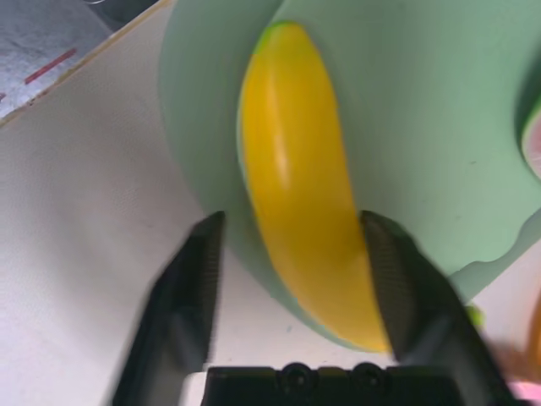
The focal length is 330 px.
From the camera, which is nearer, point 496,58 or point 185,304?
point 185,304

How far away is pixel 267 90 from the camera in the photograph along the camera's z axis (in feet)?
0.35

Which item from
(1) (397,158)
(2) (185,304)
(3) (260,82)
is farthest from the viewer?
(1) (397,158)

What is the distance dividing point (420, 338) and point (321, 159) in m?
0.06

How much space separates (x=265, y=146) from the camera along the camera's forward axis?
111 millimetres

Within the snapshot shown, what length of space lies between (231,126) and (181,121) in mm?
20

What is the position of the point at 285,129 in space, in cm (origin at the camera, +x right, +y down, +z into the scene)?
(0.6, -2.3, 10.7)

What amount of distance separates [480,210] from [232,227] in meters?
0.13

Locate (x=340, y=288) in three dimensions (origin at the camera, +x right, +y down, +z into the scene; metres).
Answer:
(0.028, 0.033, 0.126)

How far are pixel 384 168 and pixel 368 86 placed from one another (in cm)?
3.6

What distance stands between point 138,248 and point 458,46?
6.18 inches

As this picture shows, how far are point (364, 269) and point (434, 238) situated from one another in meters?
0.06

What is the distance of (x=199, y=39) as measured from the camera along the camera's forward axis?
0.12m

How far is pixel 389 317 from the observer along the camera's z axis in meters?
0.10

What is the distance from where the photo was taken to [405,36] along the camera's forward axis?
129 millimetres

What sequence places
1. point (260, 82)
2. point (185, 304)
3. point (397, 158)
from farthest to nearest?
point (397, 158), point (260, 82), point (185, 304)

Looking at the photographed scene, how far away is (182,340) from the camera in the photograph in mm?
80

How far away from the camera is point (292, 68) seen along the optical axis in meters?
0.10

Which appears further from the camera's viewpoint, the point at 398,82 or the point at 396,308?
the point at 398,82

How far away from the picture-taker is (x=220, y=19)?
12.1 centimetres

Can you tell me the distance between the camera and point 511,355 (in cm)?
21.3

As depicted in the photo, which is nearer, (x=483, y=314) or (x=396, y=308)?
(x=396, y=308)

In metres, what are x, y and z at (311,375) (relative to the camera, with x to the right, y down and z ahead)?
(0.008, 0.031, 0.060)
